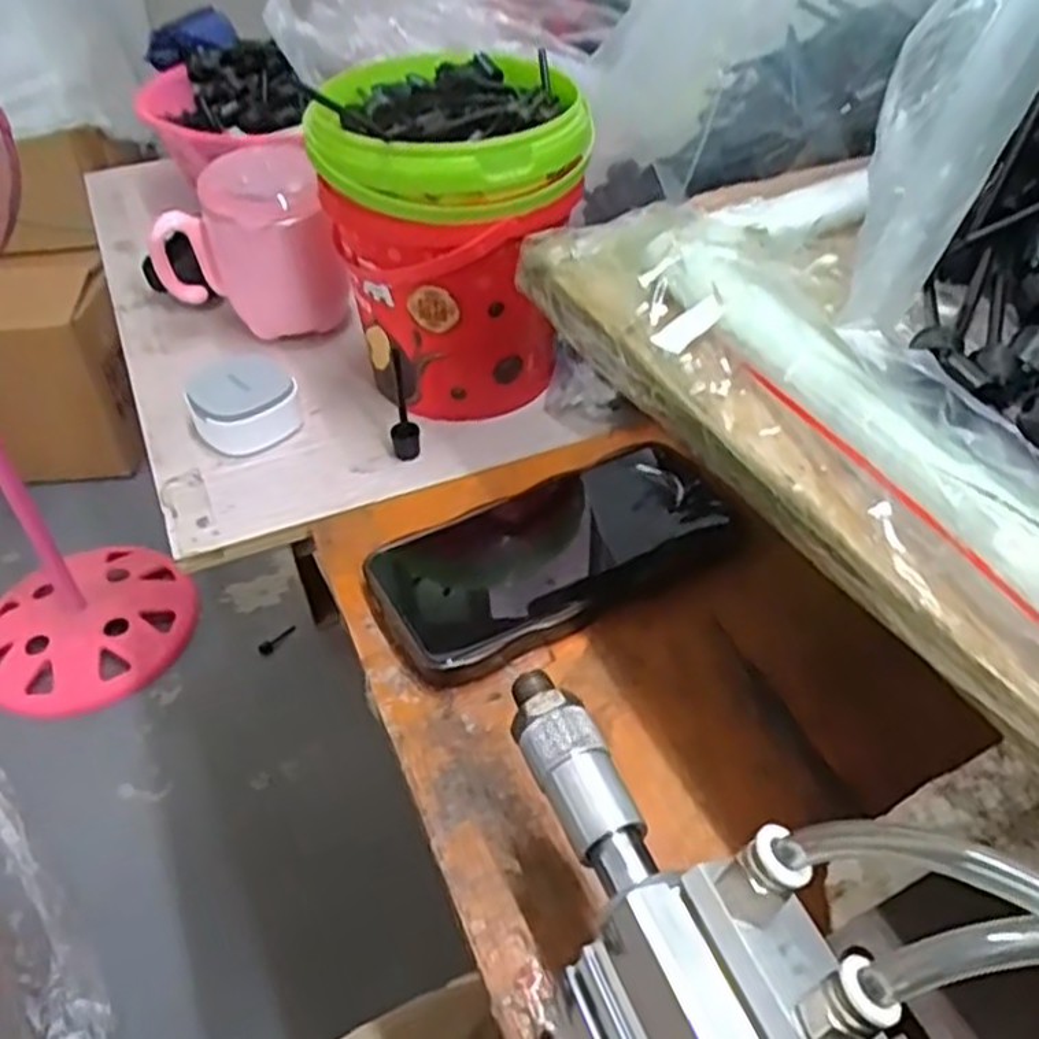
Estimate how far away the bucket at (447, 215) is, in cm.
47.9
